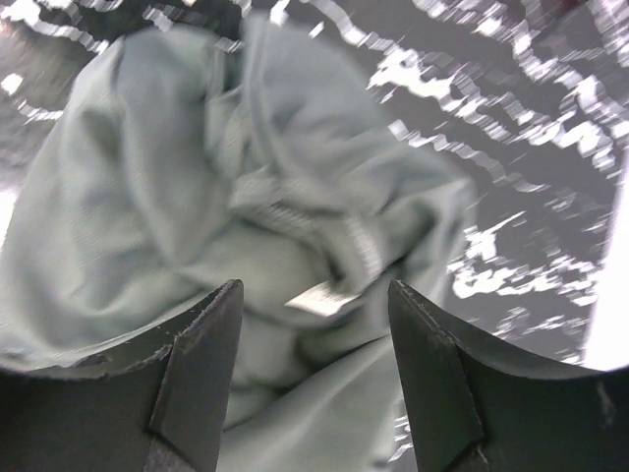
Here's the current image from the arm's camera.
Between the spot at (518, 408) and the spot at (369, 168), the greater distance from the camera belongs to the spot at (369, 168).
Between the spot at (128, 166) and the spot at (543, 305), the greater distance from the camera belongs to the spot at (543, 305).
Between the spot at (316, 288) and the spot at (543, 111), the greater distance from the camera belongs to the spot at (543, 111).
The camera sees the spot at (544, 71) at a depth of 32 cm.
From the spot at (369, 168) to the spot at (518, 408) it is 15 cm.
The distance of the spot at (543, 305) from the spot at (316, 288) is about 28 cm.
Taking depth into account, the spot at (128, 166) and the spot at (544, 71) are 34 cm apart.
